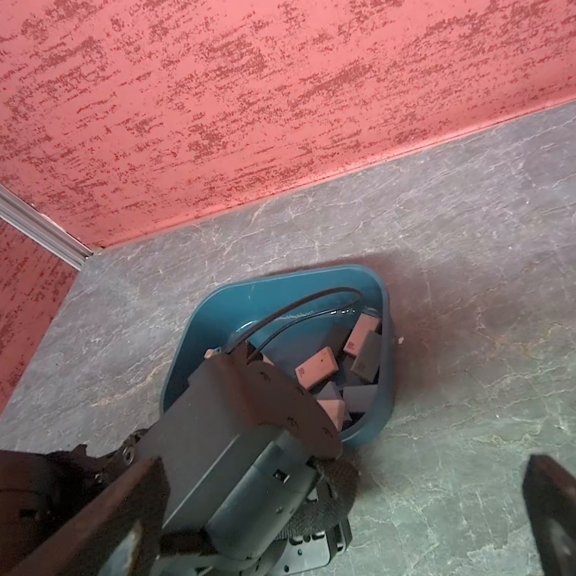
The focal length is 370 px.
What is the current distance between the fingertips and the pink eraser @ x=366, y=325?
roughly 30.1 centimeters
hmm, the dark eraser @ x=366, y=366... left of my hand or right?
right
Tool tip moves 40 centimeters along its heading. Still short of the dark eraser @ x=366, y=366 afterwards?
no
